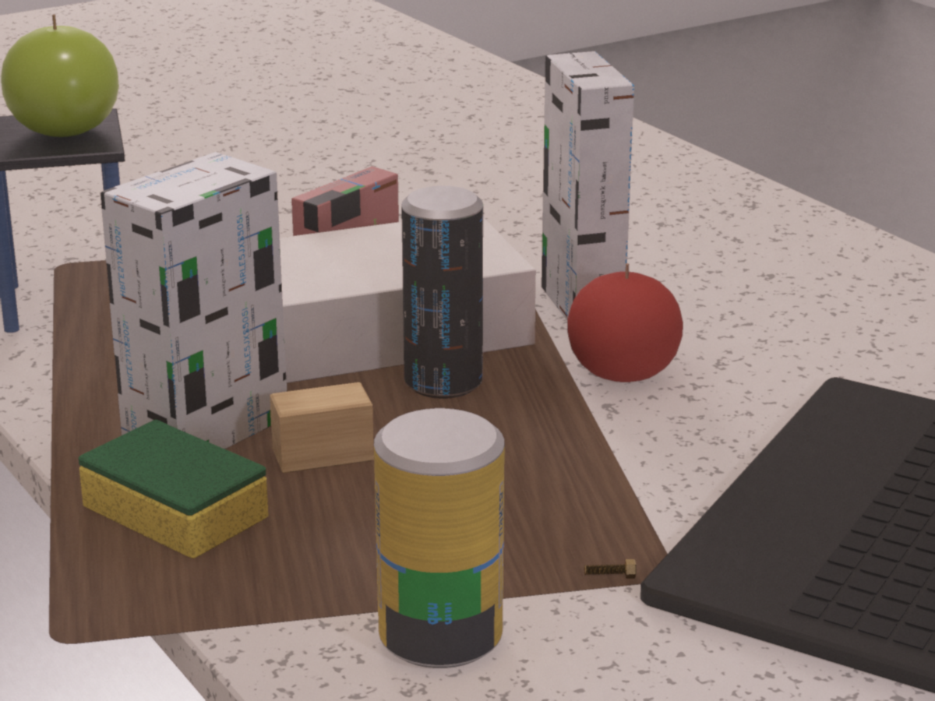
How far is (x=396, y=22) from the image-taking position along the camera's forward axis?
81.87 inches

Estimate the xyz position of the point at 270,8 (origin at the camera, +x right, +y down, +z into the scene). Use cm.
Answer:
(-22.0, -38.2, 212.8)

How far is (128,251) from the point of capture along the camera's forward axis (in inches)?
44.68

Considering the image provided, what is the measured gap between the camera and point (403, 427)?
0.968 m

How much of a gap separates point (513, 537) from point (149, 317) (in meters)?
0.255

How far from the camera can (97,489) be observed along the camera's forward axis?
1.118 metres

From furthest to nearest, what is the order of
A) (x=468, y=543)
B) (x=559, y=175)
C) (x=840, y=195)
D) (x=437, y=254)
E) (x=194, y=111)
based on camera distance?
(x=840, y=195) → (x=194, y=111) → (x=559, y=175) → (x=437, y=254) → (x=468, y=543)

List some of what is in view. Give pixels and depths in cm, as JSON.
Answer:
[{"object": "box", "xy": [584, 174], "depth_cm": 130.8}, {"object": "block", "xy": [322, 427], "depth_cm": 116.6}]

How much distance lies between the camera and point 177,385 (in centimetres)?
115.2

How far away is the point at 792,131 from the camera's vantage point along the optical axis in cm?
391.5

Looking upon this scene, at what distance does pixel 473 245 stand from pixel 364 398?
0.127 metres

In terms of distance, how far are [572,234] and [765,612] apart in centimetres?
40.2

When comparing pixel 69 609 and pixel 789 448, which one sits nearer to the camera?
pixel 69 609

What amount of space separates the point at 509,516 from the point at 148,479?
21.2cm

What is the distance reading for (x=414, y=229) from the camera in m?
1.214

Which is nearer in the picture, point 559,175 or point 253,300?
point 253,300

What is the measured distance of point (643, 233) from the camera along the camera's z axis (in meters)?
1.528

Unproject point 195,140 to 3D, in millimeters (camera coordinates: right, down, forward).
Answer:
(-247, -191, 1730)
